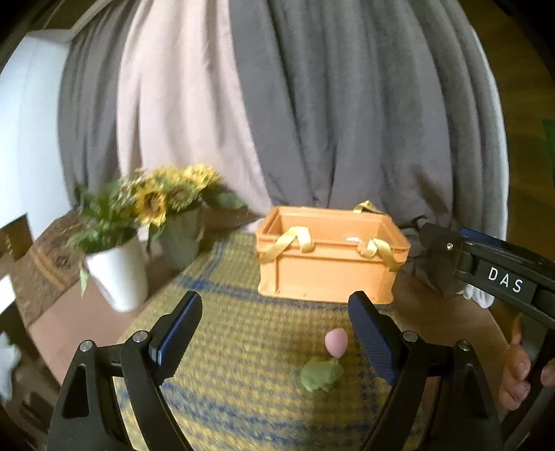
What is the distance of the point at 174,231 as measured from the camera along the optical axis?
1.536 feet

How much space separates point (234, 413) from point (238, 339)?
0.453ft

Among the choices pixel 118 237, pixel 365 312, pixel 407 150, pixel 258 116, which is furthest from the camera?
pixel 258 116

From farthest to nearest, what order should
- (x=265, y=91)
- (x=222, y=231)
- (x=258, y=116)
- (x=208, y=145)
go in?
(x=222, y=231) → (x=208, y=145) → (x=258, y=116) → (x=265, y=91)

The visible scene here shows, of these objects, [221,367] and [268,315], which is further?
[268,315]

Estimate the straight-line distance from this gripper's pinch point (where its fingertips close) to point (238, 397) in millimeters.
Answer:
216

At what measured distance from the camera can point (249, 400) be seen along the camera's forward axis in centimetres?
22.4

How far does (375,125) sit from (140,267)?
618 mm

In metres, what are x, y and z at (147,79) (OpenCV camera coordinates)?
(-0.395, -0.483, 0.437)

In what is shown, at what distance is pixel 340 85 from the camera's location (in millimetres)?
396

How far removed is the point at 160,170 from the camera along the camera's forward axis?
1.508 feet

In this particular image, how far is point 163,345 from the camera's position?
6.6 cm

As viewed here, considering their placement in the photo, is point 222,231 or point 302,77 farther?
point 222,231

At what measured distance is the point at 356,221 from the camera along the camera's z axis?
0.50 m

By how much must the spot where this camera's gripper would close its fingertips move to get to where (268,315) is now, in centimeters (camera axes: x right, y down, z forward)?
(-1.3, 11.6, 25.2)

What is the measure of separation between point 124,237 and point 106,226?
0.06 metres

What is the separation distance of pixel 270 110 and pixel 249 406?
58.1 centimetres

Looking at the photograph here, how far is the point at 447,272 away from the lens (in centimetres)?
39.4

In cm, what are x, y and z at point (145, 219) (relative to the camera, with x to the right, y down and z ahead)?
(-27.6, -3.5, 39.5)

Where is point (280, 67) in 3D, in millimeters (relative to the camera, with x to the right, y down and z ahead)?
(12, -396, 386)

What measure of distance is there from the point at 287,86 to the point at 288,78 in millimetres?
22

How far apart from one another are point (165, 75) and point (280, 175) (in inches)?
18.86

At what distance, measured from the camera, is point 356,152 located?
44.8 centimetres

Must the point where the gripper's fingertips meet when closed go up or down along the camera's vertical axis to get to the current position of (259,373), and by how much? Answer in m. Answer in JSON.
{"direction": "down", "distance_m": 0.167}

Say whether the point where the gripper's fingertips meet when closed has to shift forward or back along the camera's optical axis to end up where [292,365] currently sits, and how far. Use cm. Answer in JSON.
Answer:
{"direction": "forward", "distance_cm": 15.0}

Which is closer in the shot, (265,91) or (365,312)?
(365,312)

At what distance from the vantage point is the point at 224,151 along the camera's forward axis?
0.55 m
